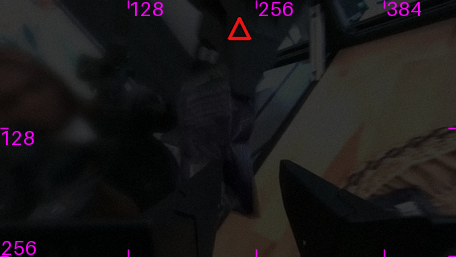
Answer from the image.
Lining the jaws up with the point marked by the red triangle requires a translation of 0.7 centimeters to the left and 6.2 centimeters up.
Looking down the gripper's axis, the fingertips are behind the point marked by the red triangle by 3.7 centimeters.
